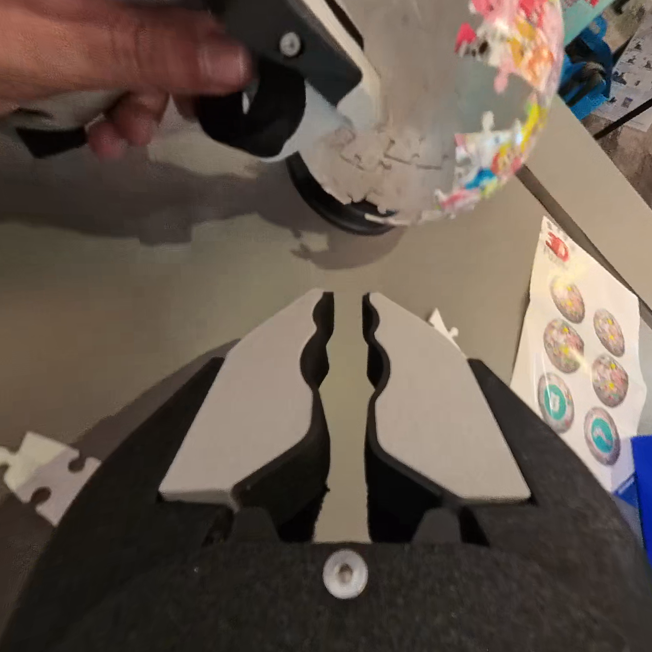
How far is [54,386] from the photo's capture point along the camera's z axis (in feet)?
0.49

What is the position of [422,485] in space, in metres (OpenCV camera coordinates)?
(0.018, 0.029, 0.064)

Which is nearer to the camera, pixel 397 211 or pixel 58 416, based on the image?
pixel 58 416

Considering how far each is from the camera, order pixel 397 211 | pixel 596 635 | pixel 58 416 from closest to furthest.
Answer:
pixel 596 635 → pixel 58 416 → pixel 397 211

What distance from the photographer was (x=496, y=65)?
0.13 meters

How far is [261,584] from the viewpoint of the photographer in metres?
0.05

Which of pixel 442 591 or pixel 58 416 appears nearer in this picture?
pixel 442 591

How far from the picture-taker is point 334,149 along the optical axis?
180 mm

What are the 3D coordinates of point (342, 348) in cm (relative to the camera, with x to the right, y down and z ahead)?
(1.0, 1.3, 20.5)

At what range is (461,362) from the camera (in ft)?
0.30

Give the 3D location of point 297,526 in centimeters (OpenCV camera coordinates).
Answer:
(-1.3, 9.4, 17.1)

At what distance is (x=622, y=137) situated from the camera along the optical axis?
2.05 metres

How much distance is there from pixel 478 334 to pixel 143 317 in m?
0.21

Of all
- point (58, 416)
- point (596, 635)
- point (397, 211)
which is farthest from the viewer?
point (397, 211)

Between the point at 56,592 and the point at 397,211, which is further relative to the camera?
the point at 397,211

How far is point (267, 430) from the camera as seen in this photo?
0.07m

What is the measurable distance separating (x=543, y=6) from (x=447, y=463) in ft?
0.55

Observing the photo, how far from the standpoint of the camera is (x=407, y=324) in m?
0.10

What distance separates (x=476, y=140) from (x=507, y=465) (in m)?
0.13

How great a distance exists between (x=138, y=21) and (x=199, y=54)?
0.054ft

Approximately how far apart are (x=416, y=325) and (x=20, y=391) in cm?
15.1

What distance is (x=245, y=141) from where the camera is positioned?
0.465 feet

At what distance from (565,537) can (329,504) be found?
0.14 m
